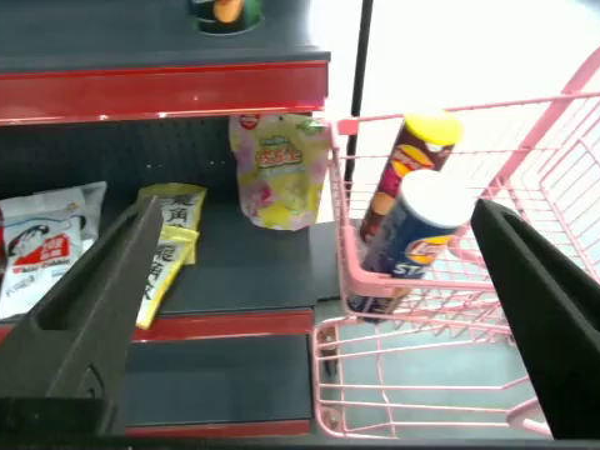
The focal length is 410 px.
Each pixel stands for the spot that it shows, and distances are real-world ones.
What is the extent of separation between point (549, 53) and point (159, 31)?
2.775 meters

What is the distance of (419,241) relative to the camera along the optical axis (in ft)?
1.295

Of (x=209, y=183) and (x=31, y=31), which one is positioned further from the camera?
(x=209, y=183)

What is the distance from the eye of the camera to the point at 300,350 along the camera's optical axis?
0.996m

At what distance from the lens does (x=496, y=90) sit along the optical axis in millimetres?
2210

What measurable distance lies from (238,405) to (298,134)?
0.627m

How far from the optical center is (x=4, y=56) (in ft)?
1.052

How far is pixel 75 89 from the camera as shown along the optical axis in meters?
0.324

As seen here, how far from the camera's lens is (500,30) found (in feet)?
8.698

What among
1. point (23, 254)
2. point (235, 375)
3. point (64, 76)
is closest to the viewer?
point (64, 76)

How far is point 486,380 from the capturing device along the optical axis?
1115mm

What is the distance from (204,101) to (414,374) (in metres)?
1.008

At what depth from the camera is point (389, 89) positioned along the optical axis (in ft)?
7.260

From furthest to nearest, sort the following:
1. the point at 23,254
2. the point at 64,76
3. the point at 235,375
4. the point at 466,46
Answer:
the point at 466,46, the point at 235,375, the point at 23,254, the point at 64,76

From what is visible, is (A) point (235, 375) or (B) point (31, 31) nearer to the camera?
(B) point (31, 31)

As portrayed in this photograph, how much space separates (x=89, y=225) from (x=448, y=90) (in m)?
2.009

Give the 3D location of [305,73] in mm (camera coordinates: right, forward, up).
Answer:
(4, 333, 123)

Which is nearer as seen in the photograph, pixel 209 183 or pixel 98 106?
pixel 98 106

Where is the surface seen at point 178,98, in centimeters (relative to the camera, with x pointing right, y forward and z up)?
(-10.1, 33.4, 10.5)

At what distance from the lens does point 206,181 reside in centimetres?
80.4

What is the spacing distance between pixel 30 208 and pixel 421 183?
66.8 centimetres

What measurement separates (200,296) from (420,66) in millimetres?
2159

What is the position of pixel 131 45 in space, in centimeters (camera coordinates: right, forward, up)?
(-14.2, 33.7, 15.1)
